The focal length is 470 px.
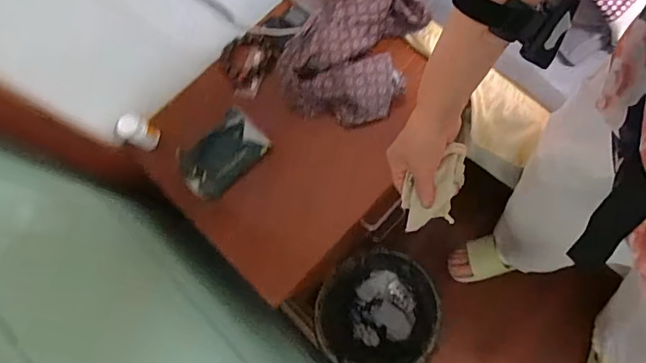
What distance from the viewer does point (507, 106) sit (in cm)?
77.4

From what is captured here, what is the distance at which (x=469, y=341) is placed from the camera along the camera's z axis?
3.677ft

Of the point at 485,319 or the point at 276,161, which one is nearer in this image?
the point at 276,161

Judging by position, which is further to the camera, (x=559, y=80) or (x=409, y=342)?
(x=409, y=342)

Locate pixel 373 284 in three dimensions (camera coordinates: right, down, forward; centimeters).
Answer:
(12.5, 24.9, 115.4)

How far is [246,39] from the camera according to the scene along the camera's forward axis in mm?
890

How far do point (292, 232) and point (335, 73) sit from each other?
36.5 centimetres

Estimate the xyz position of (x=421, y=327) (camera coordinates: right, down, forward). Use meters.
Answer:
(0.238, 0.350, 1.126)

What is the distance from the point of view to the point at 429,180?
513 mm

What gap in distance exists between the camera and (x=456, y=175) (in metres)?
0.515

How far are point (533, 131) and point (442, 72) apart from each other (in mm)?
400

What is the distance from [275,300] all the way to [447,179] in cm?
59.4

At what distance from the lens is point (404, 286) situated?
3.756 ft

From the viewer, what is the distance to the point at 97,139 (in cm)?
80.5

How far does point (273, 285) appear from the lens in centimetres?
100.8

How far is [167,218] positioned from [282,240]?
24.9 cm

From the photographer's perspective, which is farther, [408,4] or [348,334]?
[348,334]

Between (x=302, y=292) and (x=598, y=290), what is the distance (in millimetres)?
635

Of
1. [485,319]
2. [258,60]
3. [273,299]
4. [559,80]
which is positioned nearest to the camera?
[559,80]

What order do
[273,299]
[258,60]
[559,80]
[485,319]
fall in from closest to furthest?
1. [559,80]
2. [258,60]
3. [273,299]
4. [485,319]

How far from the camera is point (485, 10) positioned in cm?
39.6

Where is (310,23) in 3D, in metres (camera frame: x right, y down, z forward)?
(-0.019, -0.275, 0.821)

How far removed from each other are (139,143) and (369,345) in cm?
66.4
